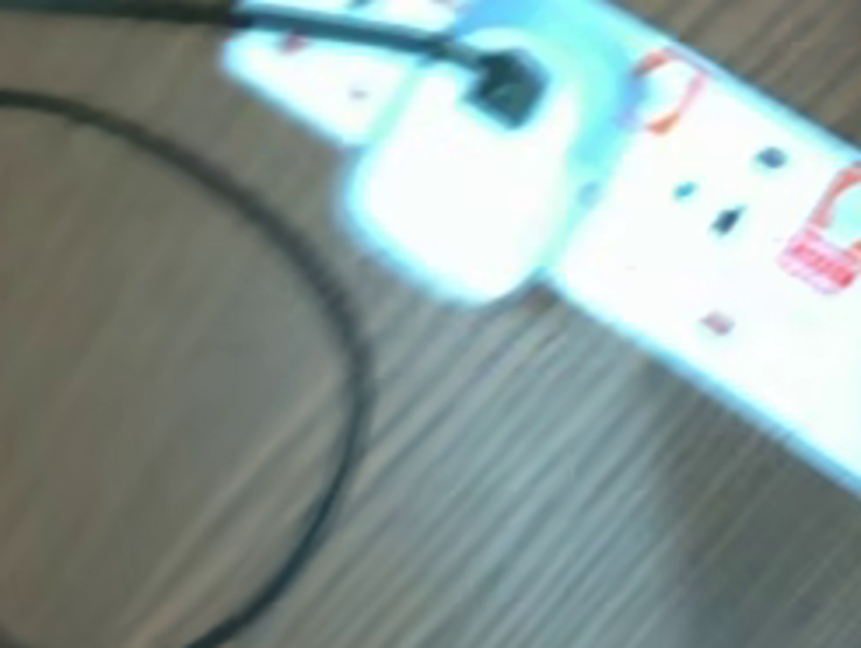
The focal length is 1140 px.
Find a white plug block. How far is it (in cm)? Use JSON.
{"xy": [754, 250], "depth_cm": 26.8}
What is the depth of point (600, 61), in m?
0.249
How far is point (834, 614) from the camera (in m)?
0.288
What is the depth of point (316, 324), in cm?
32.1
